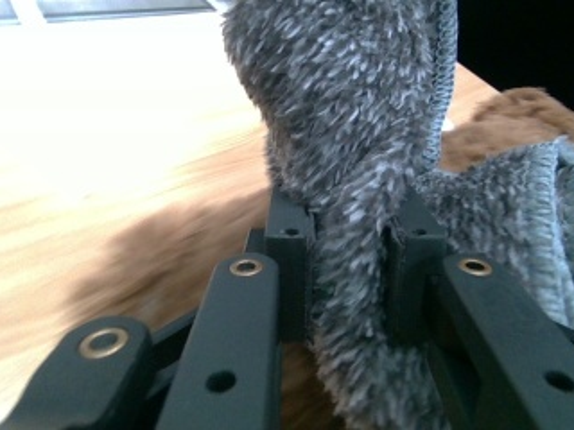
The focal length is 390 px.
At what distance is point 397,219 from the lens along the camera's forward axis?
9.0 centimetres

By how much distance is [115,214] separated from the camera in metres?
0.251

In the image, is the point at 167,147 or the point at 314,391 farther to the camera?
the point at 167,147

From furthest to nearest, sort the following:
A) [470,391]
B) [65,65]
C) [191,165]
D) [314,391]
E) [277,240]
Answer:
[65,65] > [191,165] > [314,391] > [277,240] > [470,391]

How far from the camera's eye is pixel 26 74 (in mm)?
318

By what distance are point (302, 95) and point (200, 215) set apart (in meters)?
0.179

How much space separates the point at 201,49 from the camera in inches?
15.55

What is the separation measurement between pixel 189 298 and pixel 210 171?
10.4 centimetres

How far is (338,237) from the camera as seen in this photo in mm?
91

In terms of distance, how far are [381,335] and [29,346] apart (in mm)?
182

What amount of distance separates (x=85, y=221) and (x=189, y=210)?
2.40 inches

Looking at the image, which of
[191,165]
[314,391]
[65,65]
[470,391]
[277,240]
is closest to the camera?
[470,391]

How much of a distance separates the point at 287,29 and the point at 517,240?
0.258ft

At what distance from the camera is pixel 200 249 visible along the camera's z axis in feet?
0.806

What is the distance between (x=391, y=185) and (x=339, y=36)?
3.9 cm

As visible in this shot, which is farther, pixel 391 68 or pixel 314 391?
pixel 314 391

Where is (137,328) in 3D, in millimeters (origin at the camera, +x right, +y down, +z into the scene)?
(-24, 19, 65)

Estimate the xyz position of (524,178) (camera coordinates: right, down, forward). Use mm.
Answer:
(64, -10, 100)

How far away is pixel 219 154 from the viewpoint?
303mm

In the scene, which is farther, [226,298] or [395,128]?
[395,128]

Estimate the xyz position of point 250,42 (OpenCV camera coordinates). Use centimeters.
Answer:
(-0.9, -4.3, 9.8)

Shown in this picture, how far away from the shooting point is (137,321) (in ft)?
0.218

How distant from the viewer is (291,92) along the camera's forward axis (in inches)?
3.87
